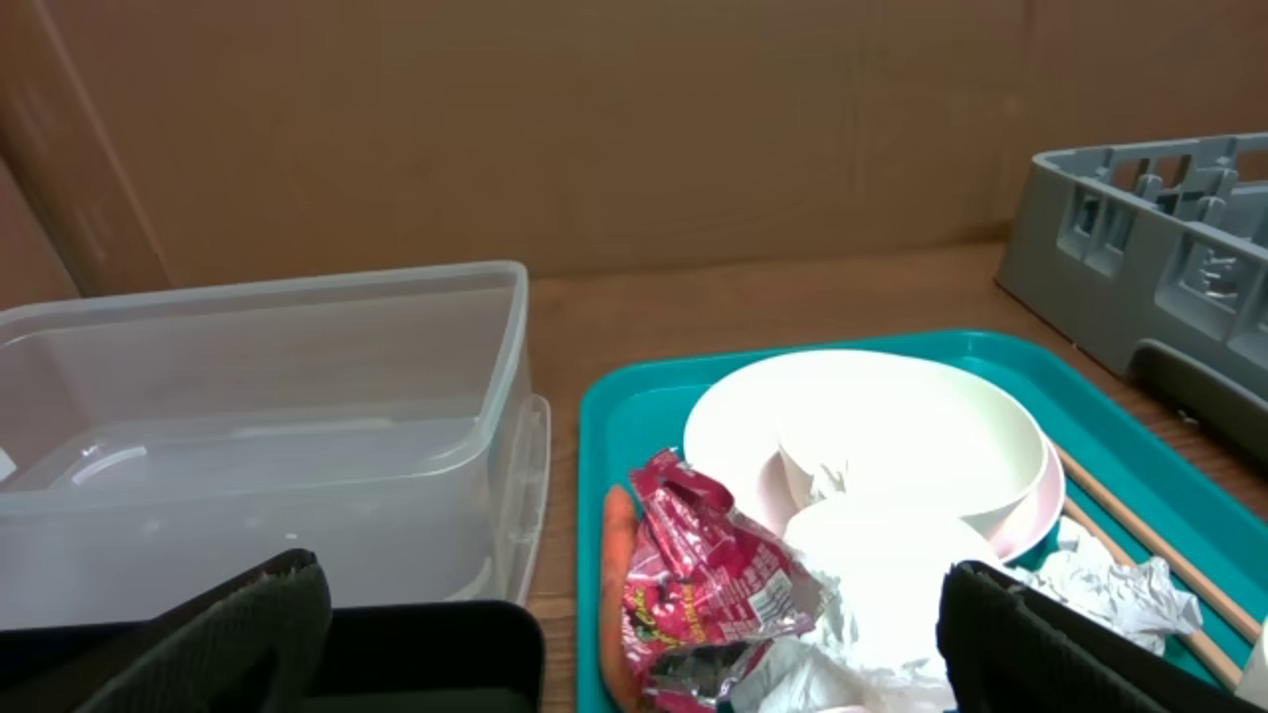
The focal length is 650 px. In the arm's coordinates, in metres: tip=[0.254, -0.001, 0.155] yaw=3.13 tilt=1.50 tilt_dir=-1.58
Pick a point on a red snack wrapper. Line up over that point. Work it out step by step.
Red snack wrapper: at (724, 593)
Spot straight below the gripper: below the picture
Error right in the picture ≈ 0.027 m
Error up in the picture ≈ 0.104 m
Picture right, in the arm's axes = (cos(yaw), sin(yaw)) = (cos(3.13), sin(3.13)) = (-1.000, 0.012)
Picture up, in the arm's axes = (-sin(yaw), cos(yaw)) = (-0.012, -1.000)
Move = error right · picture right + error up · picture up = 0.027 · (-1.000, 0.012) + 0.104 · (-0.012, -1.000) = (-0.028, -0.104) m
Goal = tip + move = (0.254, -0.001) + (-0.028, -0.104) = (0.226, -0.105) m
Length of the move = √((-0.028)² + (-0.104)²) = 0.108 m
Lined up before moving (within 0.02 m)? 0.108 ≥ 0.02, so no
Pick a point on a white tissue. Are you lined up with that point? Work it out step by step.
White tissue: at (1130, 597)
Spot straight below the gripper: below the picture
Error right in the picture ≈ 0.177 m
Error up in the picture ≈ 0.096 m
Picture right, in the arm's axes = (cos(yaw), sin(yaw)) = (cos(3.13), sin(3.13)) = (-1.000, 0.012)
Picture up, in the arm's axes = (-sin(yaw), cos(yaw)) = (-0.012, -1.000)
Move = error right · picture right + error up · picture up = 0.177 · (-1.000, 0.012) + 0.096 · (-0.012, -1.000) = (-0.178, -0.094) m
Goal = tip + move = (0.254, -0.001) + (-0.178, -0.094) = (0.076, -0.095) m
Length of the move = √((-0.178)² + (-0.094)²) = 0.201 m
Lined up (within 0.02 m)? 0.201 ≥ 0.02, so no
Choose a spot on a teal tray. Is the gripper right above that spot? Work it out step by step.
Teal tray: at (636, 407)
Spot straight below the gripper: below the picture
Error right in the picture ≈ -0.009 m
Error up in the picture ≈ 0.280 m
Picture right, in the arm's axes = (cos(yaw), sin(yaw)) = (cos(3.13), sin(3.13)) = (-1.000, 0.012)
Picture up, in the arm's axes = (-sin(yaw), cos(yaw)) = (-0.012, -1.000)
Move = error right · picture right + error up · picture up = -0.009 · (-1.000, 0.012) + 0.280 · (-0.012, -1.000) = (0.006, -0.280) m
Goal = tip + move = (0.254, -0.001) + (0.006, -0.280) = (0.260, -0.281) m
Length of the move = √(0.006² + (-0.280)²) = 0.280 m
Lined up (within 0.02 m)? 0.280 ≥ 0.02, so no
